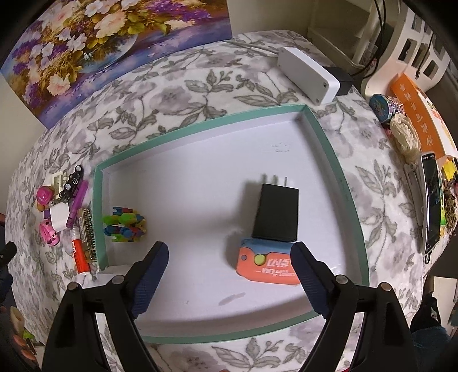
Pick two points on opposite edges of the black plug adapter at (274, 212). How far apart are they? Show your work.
Actual size ≈ 3.9 cm
Edge pixels: (256, 210), (298, 216)
Apparent size = √((298 - 256)² + (216 - 210)²) = 42 px
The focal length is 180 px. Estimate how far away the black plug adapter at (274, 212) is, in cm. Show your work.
Distance = focal length · actual size / apparent size = 180 · 3.9 / 42 = 16.7 cm
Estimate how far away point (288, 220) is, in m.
0.151
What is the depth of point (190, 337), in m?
0.144
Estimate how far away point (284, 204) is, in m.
0.156
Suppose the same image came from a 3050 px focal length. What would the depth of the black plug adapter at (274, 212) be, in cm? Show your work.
Distance = focal length · actual size / apparent size = 3050 · 3.9 / 42 = 283.2 cm
